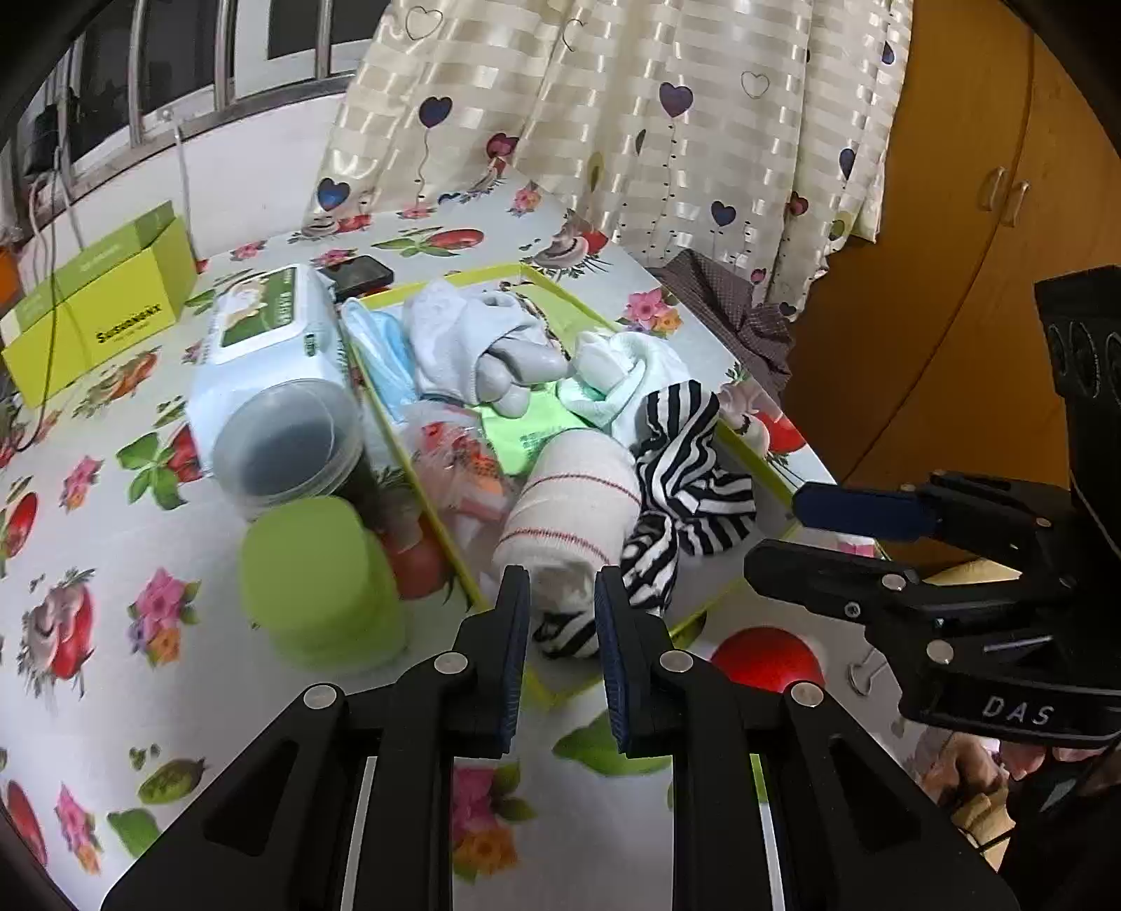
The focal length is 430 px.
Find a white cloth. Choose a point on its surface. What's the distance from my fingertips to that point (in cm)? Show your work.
Where the fingertips would meet: pixel (556, 583), depth ≈ 13.1 cm
White cloth: pixel (449, 327), depth ≈ 18.9 cm
Ahead = object depth - fingertip depth = 18.9 - 13.1 = 5.8 cm
Right of the fingertips ≈ -5.0 cm
Down from the fingertips ≈ -10.1 cm
Distance = sqrt(ahead^2 + right^2 + down^2) = sqrt(5.8^2 + (-5.0)^2 + (-10.1)^2) = 12.7 cm
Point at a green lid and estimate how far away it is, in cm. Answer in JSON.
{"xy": [317, 577], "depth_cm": 11.6}
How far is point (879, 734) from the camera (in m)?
0.14
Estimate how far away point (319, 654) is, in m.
0.12
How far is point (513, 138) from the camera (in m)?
0.46
